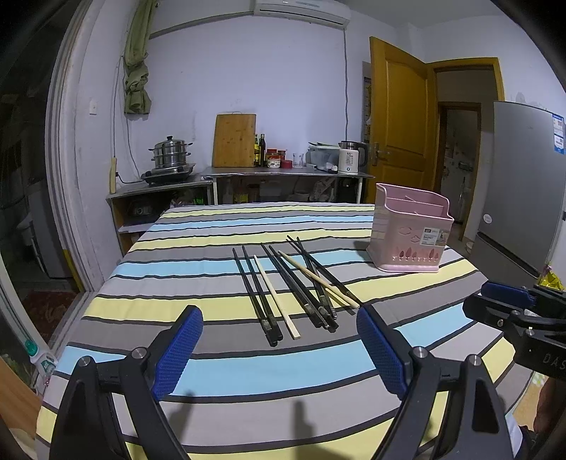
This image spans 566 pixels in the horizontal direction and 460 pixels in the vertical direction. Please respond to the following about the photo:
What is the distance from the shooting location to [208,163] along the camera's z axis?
1582 mm

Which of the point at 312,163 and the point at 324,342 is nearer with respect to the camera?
the point at 324,342

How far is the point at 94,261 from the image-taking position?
0.96 m

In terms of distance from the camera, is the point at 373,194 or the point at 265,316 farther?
the point at 373,194

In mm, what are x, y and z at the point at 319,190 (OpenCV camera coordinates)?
(310, -444, 1648)

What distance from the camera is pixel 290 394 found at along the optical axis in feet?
0.55

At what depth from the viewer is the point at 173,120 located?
1359 millimetres

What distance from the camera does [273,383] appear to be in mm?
177

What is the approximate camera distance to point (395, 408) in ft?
0.46

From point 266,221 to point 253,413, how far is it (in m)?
0.46

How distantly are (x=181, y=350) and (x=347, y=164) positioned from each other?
4.965 feet

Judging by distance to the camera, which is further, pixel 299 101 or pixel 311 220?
pixel 299 101

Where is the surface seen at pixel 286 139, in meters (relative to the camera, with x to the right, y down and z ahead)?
(0.046, -0.882, 1.624)

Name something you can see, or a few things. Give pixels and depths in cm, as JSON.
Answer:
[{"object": "counter", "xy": [283, 173], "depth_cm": 129.0}, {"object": "striped cloth", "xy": [219, 372], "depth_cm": 18.4}]

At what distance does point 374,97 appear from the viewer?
124.9 centimetres

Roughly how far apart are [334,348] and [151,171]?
56.22 inches

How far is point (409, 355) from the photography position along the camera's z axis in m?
0.07

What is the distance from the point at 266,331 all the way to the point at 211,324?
6.8 centimetres
